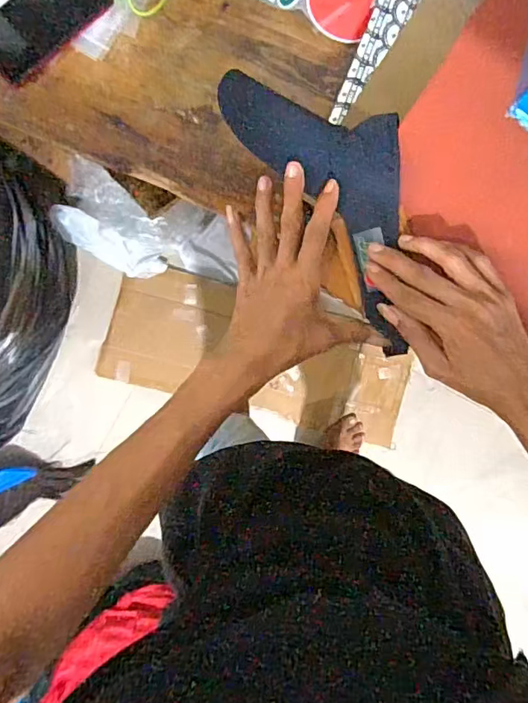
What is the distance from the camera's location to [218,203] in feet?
1.990

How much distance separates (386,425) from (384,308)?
1.024 metres

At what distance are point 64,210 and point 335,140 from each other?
94.8 cm

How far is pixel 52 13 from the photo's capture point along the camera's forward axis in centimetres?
58.6

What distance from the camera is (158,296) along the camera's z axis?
1285mm

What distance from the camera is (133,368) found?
1.315 meters

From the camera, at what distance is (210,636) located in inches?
16.28

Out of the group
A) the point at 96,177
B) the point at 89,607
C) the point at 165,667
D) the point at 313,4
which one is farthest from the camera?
the point at 96,177

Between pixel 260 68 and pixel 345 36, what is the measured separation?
0.372ft

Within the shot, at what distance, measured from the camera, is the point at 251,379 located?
0.405m

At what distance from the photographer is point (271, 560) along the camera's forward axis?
470 mm

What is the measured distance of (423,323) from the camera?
1.272ft

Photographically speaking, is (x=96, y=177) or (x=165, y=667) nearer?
(x=165, y=667)

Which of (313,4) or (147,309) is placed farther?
(147,309)

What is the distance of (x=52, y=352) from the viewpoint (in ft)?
4.080

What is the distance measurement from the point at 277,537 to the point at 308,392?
85.3cm

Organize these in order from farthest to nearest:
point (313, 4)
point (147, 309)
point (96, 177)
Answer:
point (147, 309) → point (96, 177) → point (313, 4)

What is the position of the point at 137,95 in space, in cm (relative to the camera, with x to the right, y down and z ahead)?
(-14.7, -30.1, 59.1)

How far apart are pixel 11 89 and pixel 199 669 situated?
0.605 m

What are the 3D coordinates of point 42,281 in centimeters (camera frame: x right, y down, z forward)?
(-43.8, -14.7, 107.8)

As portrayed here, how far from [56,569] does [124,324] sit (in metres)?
1.002

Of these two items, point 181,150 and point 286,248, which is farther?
point 181,150

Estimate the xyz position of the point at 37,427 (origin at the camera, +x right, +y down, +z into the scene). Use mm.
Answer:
(-545, 175, 1369)
